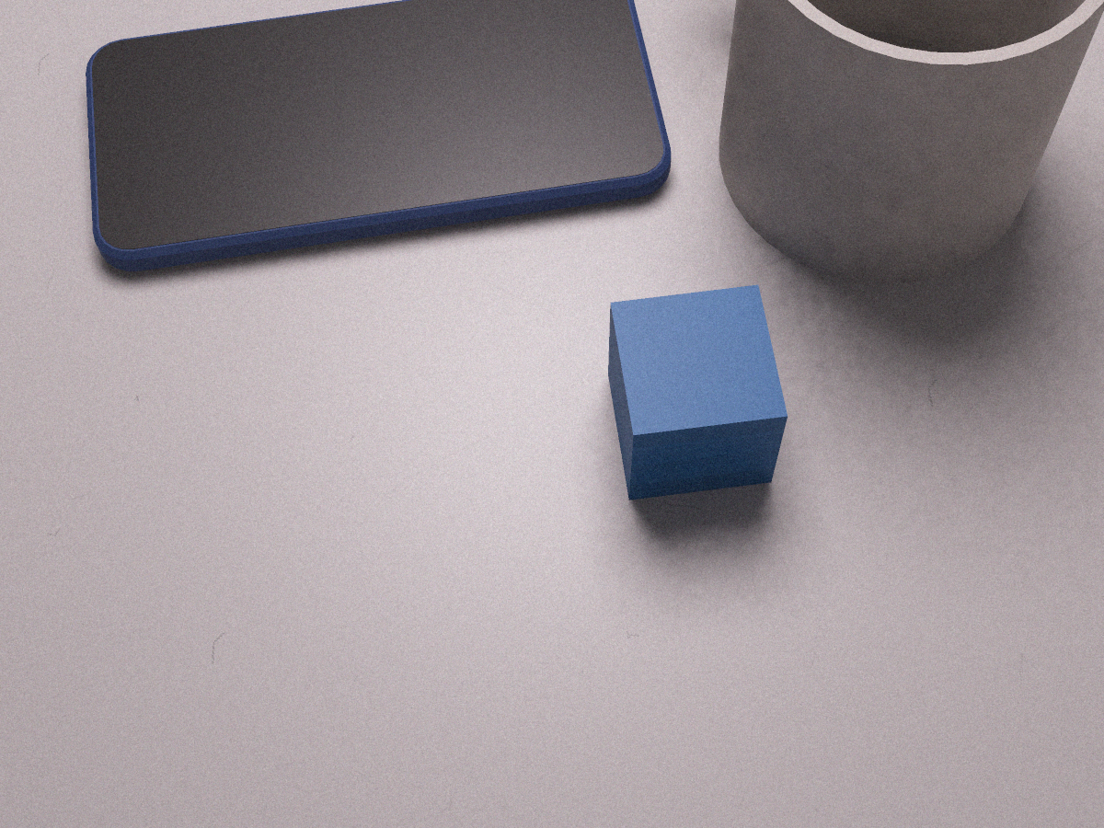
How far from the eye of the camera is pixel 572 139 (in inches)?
15.78

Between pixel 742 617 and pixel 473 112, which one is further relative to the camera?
pixel 473 112

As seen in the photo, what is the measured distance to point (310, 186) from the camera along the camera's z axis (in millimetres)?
395

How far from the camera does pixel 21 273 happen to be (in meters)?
0.395

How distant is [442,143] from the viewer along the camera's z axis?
1.314 ft

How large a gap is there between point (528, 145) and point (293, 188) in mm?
58

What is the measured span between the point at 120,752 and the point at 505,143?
0.169 metres

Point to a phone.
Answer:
(366, 125)

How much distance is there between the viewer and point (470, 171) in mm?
397

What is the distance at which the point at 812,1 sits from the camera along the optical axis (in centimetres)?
40.5

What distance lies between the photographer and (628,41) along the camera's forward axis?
41.5cm

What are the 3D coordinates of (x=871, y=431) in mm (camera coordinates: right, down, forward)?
(73, 4, 372)

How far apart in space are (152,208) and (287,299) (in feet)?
0.131

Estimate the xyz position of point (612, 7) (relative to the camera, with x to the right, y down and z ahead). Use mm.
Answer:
(16, -105, 420)

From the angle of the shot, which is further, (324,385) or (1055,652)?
(324,385)

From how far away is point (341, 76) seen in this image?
0.411 meters

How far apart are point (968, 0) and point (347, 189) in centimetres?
15.9

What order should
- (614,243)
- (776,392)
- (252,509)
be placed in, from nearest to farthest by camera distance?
(776,392)
(252,509)
(614,243)
